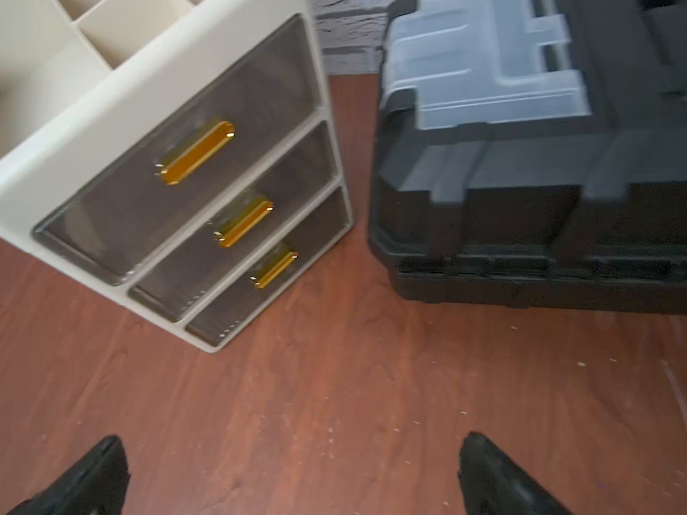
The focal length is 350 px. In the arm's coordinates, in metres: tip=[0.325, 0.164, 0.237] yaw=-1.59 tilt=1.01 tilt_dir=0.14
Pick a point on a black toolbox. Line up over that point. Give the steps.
Black toolbox: pixel (595, 167)
Where the gripper would land: (368, 471)
Offset right in the picture ≈ 0.133 m
Offset up in the picture ≈ 0.115 m
Picture right, in the arm's axes = (cos(yaw), sin(yaw)) = (cos(-1.59), sin(-1.59)) = (-0.019, -1.000)
Picture up, in the arm's axes = (-sin(yaw), cos(yaw)) = (1.000, -0.019)
Move = offset right * picture right + offset up * picture up = 0.133 * (-0.019, -1.000) + 0.115 * (1.000, -0.019) = (0.112, -0.135) m
New position = tip + move = (0.325, 0.164) + (0.112, -0.135) = (0.437, 0.029) m
Length of the move = sqrt(0.112^2 + (-0.135)^2) = 0.175 m
Lined up to begin with (within 0.02 m)? 0.175 >= 0.02, so no
